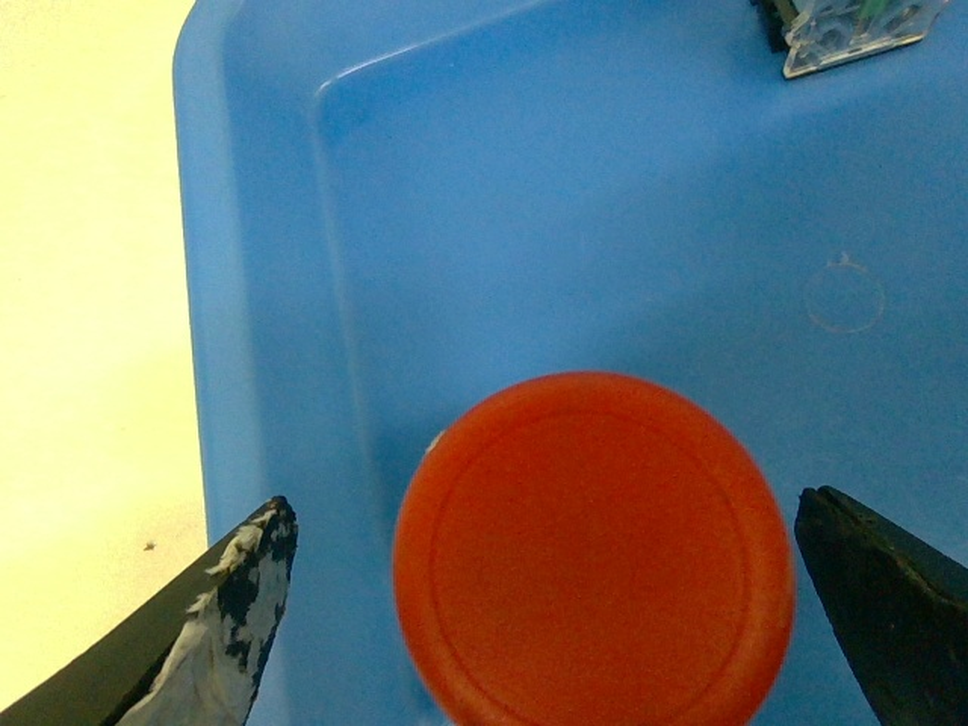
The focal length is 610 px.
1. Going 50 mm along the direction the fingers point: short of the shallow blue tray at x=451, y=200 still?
yes
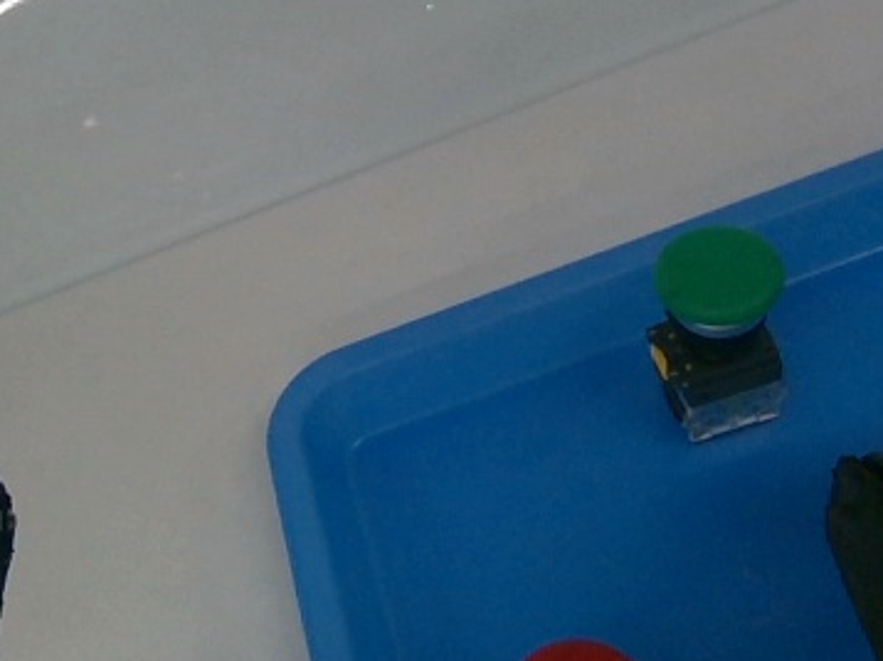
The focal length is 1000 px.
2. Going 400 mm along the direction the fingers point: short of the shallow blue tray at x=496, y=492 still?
no
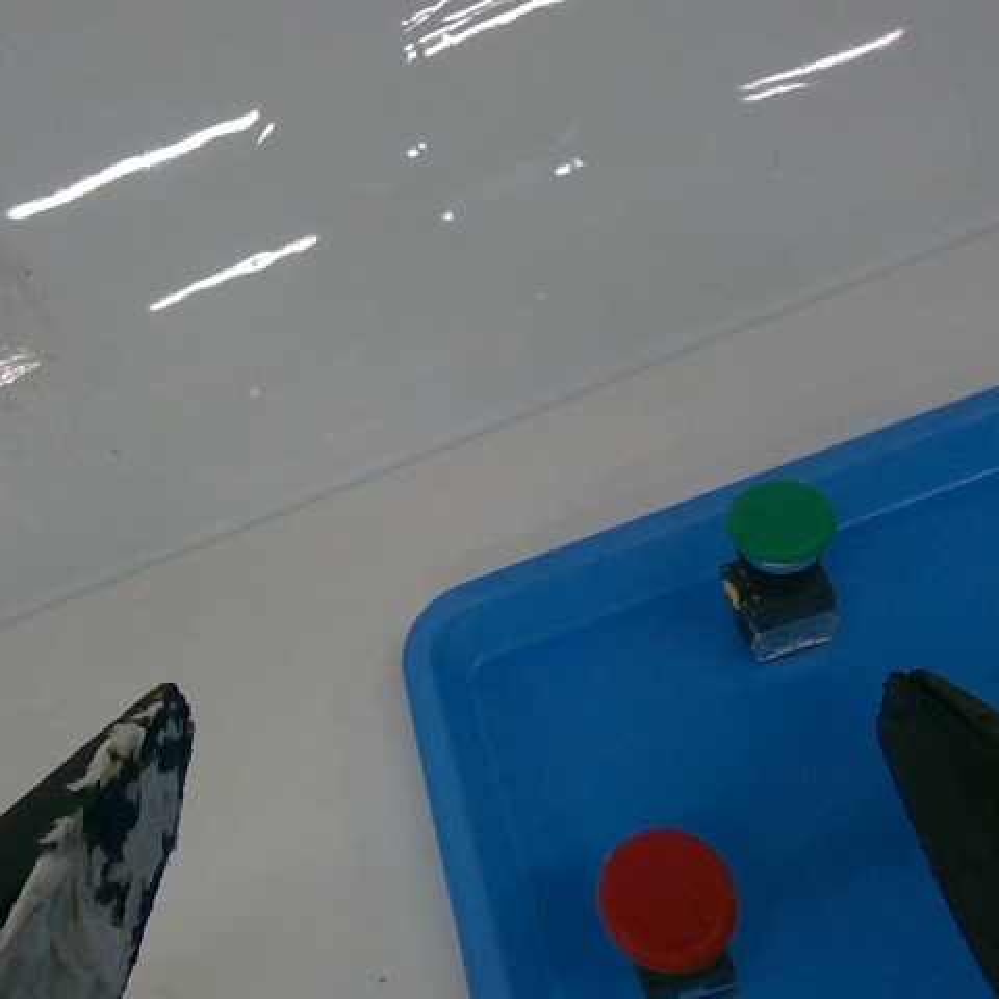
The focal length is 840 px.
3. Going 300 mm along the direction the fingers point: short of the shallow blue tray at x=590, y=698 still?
no
